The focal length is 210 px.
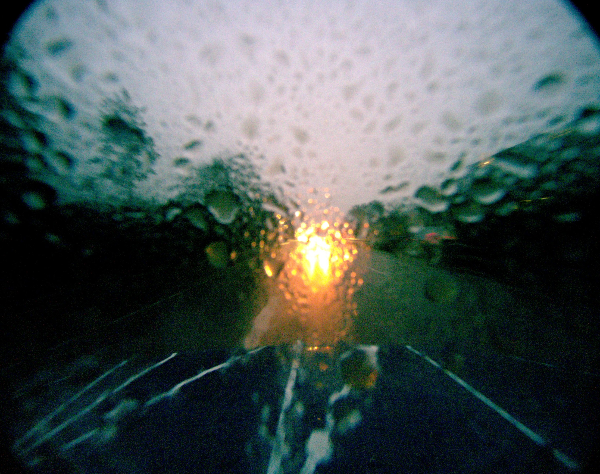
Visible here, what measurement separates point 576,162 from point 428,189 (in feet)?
73.4

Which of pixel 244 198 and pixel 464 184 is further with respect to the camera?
pixel 464 184

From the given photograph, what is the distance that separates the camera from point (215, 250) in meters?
23.4

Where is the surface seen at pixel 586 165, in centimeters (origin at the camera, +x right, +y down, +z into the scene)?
(2853, -737, 2106)

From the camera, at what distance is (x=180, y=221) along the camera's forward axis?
18.4m

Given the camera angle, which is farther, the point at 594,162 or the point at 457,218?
the point at 457,218

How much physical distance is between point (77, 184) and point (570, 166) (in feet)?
151

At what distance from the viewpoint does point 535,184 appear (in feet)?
82.9

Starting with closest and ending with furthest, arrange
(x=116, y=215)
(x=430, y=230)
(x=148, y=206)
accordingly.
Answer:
(x=116, y=215)
(x=148, y=206)
(x=430, y=230)

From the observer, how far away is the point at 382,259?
1437cm

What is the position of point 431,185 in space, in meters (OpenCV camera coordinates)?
(27.27, -11.35, 44.12)

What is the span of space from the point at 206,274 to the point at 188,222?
518 inches

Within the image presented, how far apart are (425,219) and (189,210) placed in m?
45.7

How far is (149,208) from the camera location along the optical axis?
19.1 meters

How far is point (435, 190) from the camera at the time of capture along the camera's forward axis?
44.4 meters

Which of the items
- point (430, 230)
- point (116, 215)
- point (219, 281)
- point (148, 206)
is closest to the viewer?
point (219, 281)

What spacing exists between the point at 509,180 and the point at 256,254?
35.1m

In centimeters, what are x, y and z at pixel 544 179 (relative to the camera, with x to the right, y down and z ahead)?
(2930, -725, 2536)

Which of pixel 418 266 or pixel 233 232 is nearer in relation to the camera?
pixel 418 266

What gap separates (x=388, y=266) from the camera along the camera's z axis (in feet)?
35.4

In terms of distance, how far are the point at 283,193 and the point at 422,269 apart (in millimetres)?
63535

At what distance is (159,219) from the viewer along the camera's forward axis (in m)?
19.2

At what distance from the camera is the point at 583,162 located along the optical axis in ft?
72.6
